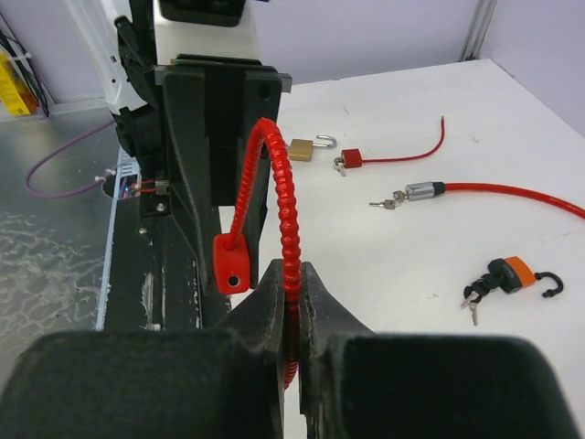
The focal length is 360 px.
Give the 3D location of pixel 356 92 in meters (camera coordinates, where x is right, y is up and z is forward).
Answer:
(0.132, 0.286, 0.781)

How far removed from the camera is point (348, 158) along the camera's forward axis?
0.620 metres

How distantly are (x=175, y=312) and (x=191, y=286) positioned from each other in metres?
0.040

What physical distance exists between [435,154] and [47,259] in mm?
656

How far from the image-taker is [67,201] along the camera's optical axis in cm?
58.6

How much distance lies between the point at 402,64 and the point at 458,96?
206 mm

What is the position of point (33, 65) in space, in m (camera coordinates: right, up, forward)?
(-0.531, 0.320, 0.716)

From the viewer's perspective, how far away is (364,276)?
0.492 meters

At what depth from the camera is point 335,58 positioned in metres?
0.854

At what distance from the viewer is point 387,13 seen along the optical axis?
801mm

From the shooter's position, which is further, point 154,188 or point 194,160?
point 154,188

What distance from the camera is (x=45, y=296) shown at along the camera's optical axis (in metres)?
0.475

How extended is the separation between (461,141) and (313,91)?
326 millimetres

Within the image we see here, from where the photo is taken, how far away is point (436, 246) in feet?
1.710

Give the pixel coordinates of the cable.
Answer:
(288, 210)

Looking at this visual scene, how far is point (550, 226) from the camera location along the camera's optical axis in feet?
1.778

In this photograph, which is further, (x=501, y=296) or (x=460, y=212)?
(x=460, y=212)

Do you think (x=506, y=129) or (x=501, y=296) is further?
(x=506, y=129)
